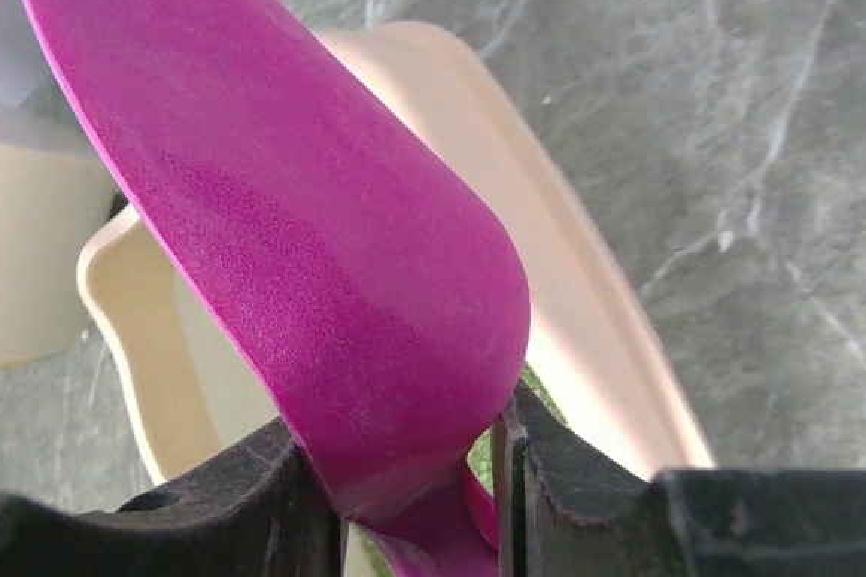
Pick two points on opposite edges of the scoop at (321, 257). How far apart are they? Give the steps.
Actual size ≈ 4.3 cm
Opposite edges: (220, 325), (449, 172)
Size in pixels = √((449 - 220)² + (325 - 172)²) = 275 px
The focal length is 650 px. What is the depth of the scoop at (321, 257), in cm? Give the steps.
Distance from the camera = focal length · actual size / size in pixels = 650 · 4.3 / 275 = 10.2 cm
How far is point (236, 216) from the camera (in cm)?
9.3
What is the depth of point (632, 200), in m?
0.364
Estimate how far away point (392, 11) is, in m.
0.445
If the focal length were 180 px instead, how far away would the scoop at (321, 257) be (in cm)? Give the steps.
Distance from the camera = focal length · actual size / size in pixels = 180 · 4.3 / 275 = 2.8 cm
